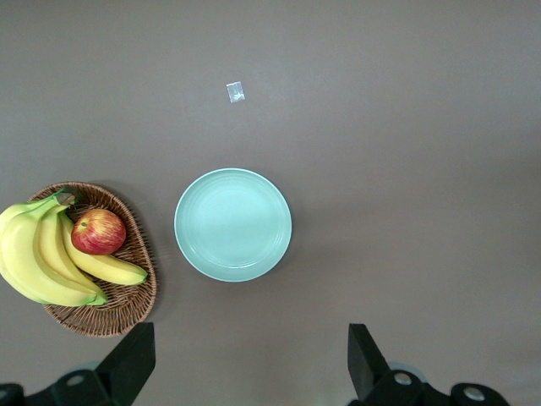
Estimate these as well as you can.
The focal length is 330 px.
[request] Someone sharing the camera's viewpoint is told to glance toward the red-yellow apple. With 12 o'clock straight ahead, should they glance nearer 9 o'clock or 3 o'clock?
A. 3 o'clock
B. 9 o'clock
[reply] B.
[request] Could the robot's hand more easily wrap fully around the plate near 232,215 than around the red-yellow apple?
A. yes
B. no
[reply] B.
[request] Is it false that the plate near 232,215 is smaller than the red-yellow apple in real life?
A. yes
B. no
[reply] A.
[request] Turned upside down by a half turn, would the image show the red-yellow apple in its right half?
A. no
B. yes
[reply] B.
